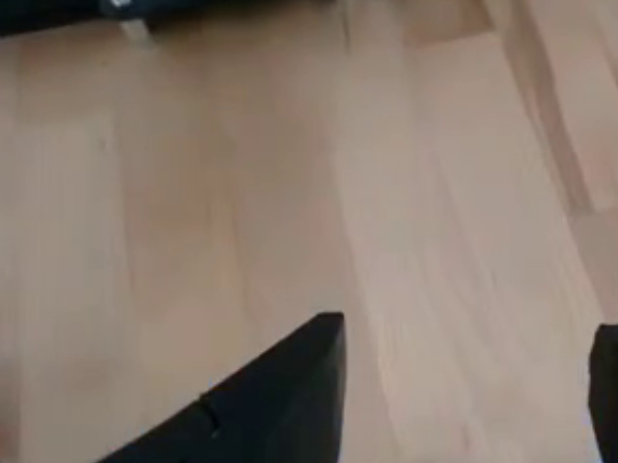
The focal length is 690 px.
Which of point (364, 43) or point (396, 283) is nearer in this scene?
point (396, 283)

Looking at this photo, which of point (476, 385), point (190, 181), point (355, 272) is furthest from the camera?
point (190, 181)

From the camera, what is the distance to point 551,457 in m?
0.252

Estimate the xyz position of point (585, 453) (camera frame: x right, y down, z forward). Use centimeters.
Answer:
(10.5, 8.5, 25.0)

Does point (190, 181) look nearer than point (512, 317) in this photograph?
No

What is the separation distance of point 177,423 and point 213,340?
22.2 cm

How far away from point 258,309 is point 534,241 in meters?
0.120

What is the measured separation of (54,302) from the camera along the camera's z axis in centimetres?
30.8

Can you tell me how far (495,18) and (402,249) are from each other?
0.133 metres

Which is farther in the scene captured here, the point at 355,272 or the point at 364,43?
the point at 364,43

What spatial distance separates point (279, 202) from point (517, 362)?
12.3 centimetres

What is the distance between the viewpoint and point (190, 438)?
68mm

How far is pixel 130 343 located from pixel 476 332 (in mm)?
142

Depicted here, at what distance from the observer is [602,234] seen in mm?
283

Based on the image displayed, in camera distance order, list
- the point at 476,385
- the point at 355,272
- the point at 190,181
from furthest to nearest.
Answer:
the point at 190,181 > the point at 355,272 > the point at 476,385

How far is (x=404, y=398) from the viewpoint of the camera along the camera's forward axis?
270 mm

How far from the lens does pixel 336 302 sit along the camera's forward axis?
0.290 m

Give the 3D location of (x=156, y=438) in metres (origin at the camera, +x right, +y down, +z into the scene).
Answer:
(-0.014, 0.020, 0.069)

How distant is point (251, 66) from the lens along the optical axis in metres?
0.343

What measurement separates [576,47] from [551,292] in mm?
127

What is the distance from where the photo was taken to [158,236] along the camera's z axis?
31.3 cm

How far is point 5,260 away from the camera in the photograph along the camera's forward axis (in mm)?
320

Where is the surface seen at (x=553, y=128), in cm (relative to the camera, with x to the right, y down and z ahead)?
(11.3, -4.8, 30.6)
